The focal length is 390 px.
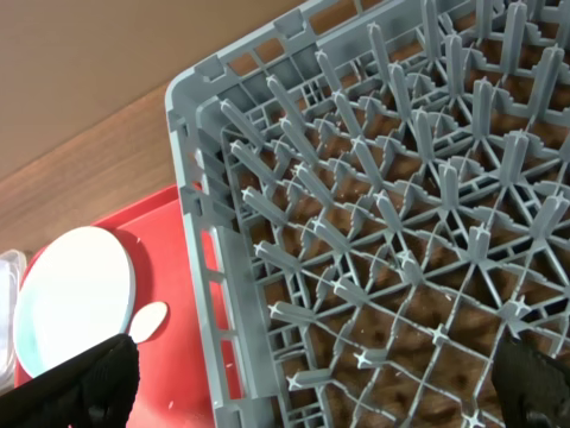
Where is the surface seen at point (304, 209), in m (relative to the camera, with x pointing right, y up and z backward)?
(0.022, 0.004, -0.404)

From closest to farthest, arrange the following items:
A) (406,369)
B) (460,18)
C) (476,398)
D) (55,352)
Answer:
(476,398) < (406,369) < (460,18) < (55,352)

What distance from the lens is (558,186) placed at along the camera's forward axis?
30.1 cm

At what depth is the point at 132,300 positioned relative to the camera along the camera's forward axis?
450 millimetres

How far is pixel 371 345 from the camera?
33.7cm

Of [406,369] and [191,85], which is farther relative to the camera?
[191,85]

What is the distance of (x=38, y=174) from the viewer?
636mm

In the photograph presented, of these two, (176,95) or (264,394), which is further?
(176,95)

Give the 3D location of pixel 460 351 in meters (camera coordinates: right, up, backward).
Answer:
(0.144, -0.113, -0.305)

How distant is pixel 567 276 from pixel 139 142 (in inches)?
20.86

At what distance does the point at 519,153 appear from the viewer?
0.915ft

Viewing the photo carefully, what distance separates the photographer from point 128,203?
52.8cm

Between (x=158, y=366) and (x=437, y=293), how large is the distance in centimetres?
29.8

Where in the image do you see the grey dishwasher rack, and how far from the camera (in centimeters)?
(449, 203), 32.7 centimeters

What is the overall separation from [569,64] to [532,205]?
146mm

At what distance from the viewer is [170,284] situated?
44.9cm

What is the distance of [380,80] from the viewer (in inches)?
15.94

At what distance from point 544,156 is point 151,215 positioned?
1.431 feet
